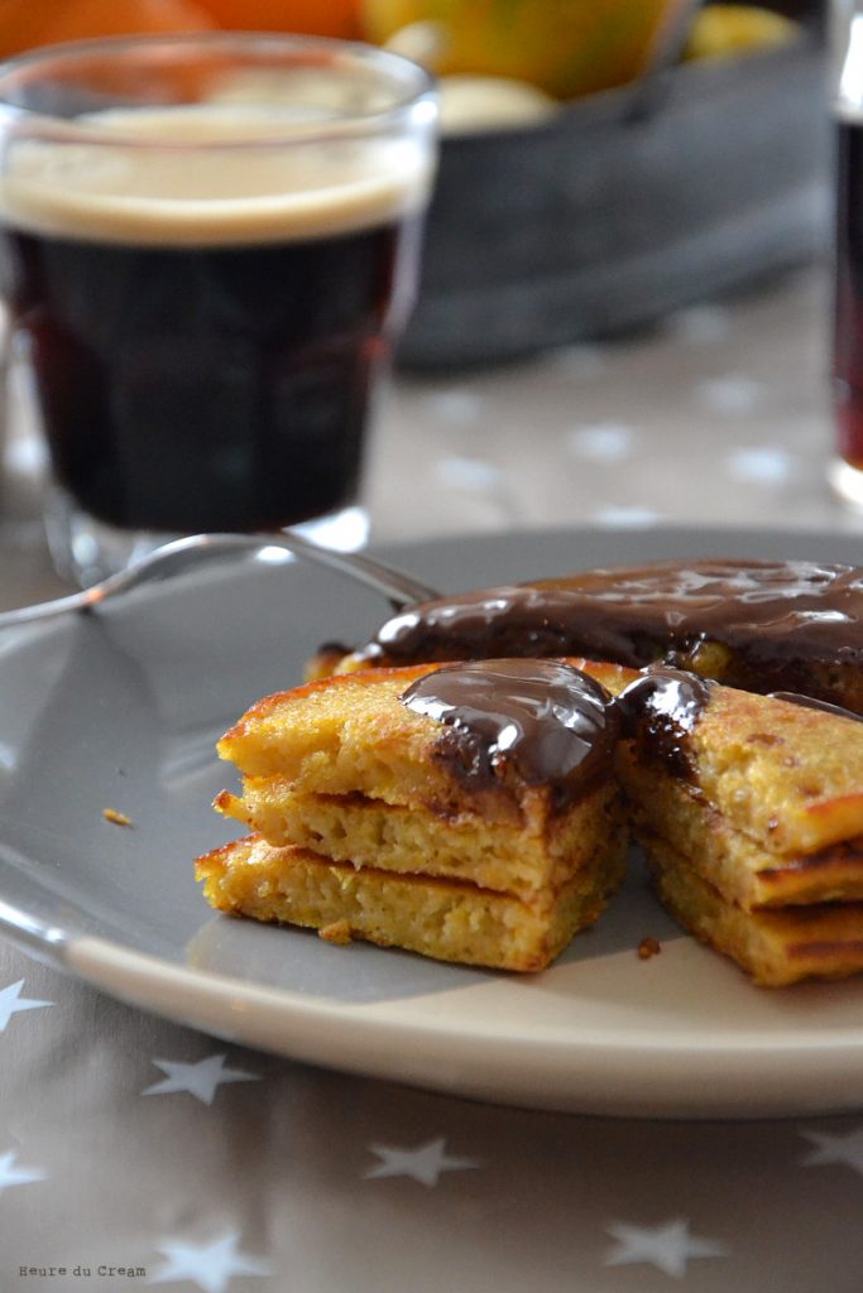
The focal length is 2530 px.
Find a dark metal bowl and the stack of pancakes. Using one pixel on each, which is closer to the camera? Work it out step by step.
Dark metal bowl: pixel (624, 208), depth ≈ 63.5 cm
Stack of pancakes: pixel (427, 812), depth ≈ 35.8 cm
Comparison: 35.8 < 63.5
Closer to the camera: stack of pancakes
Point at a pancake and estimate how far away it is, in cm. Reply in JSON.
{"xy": [406, 907], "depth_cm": 36.0}
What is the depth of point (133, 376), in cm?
51.1
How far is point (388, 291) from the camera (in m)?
0.53
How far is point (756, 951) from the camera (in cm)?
34.7
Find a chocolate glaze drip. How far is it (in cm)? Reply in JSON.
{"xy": [521, 721], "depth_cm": 35.8}
